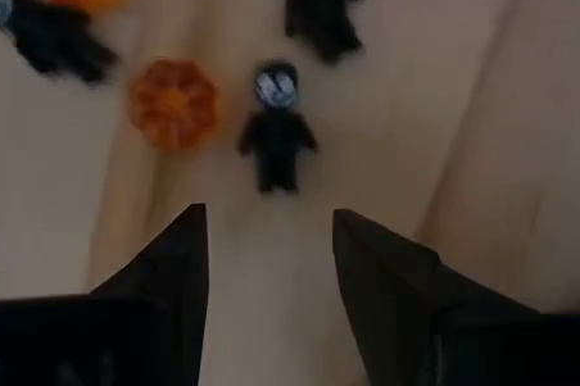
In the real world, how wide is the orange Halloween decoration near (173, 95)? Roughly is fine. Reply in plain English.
Maybe 2 cm.
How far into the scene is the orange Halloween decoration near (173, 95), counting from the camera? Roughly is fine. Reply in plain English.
It's about 11 cm away.
